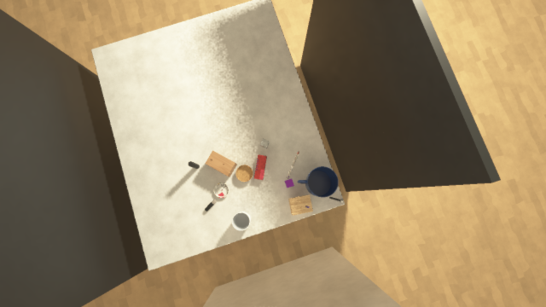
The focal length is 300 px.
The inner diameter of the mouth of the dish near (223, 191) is 0.050 m.
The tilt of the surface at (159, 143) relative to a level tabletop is 0 deg.
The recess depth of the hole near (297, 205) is 0.009 m.
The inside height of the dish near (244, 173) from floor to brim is 0.015 m.
